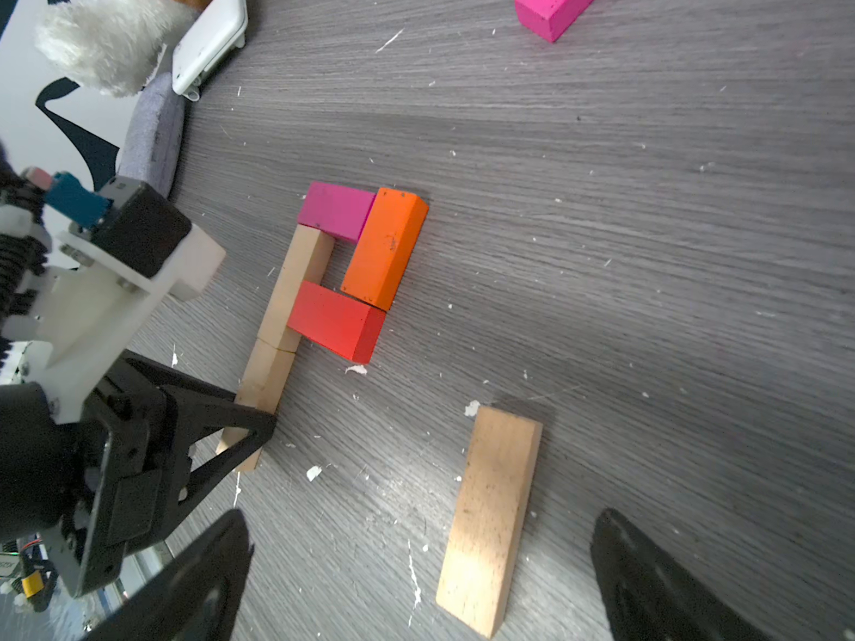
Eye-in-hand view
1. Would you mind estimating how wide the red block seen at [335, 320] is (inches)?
1.2in
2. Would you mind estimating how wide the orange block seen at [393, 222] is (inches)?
1.2in
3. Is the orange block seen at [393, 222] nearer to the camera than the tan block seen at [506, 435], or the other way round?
the tan block
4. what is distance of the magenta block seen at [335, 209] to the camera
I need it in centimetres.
22.6cm
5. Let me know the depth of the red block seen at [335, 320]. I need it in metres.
0.206m
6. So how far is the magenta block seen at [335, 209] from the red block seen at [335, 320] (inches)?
2.6in
